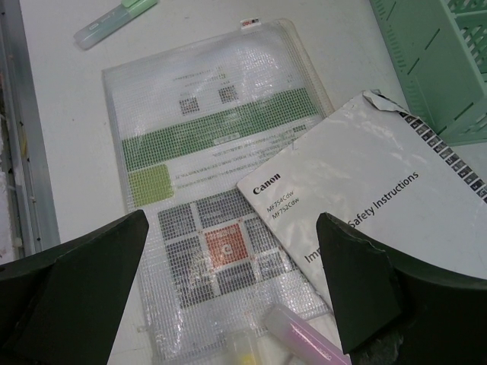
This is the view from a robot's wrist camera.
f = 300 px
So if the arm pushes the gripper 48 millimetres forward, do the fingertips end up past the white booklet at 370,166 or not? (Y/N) N
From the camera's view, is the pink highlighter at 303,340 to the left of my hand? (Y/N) N
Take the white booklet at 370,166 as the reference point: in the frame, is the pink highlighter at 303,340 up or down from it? Down
